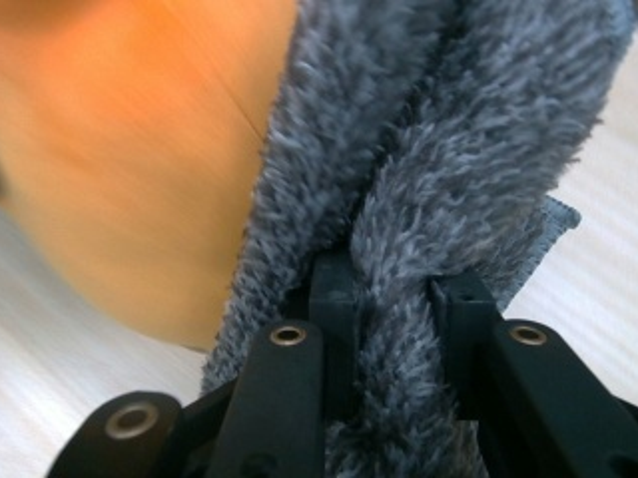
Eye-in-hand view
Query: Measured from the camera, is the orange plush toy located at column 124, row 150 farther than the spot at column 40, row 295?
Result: no
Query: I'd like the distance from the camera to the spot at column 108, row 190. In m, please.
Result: ~0.11 m
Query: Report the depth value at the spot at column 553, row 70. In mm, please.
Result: ~65 mm
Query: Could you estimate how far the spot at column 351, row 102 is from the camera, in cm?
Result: ~7 cm
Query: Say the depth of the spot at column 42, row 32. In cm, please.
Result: ~10 cm
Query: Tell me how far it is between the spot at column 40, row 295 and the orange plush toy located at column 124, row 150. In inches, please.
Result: ~5 in
